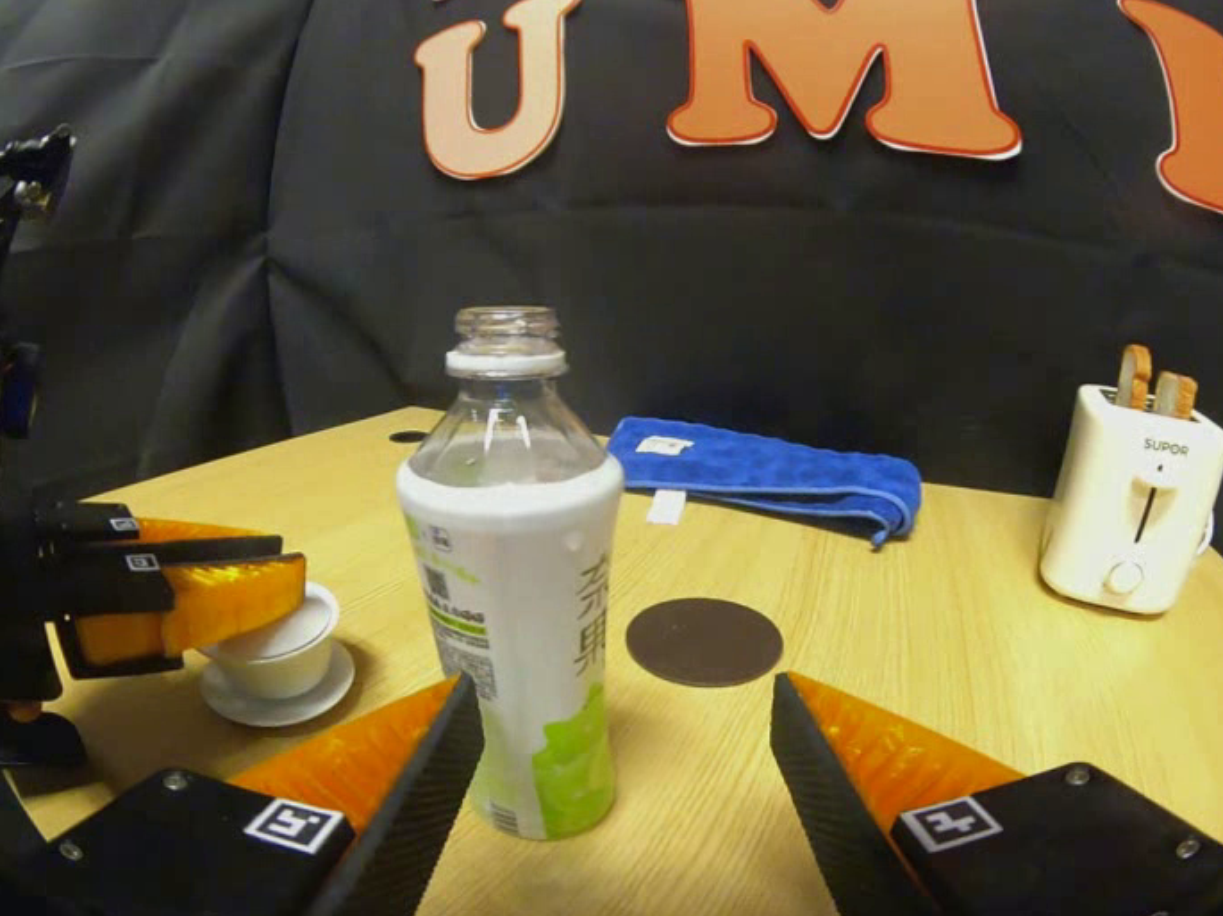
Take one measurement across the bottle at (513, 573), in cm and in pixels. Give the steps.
Real span ≈ 4.8 cm
Edge pixels: (420, 573), (609, 573)
Apparent span = 609 − 420 = 189 px
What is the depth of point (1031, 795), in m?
0.060
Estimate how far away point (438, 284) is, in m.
0.705
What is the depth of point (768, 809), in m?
0.187
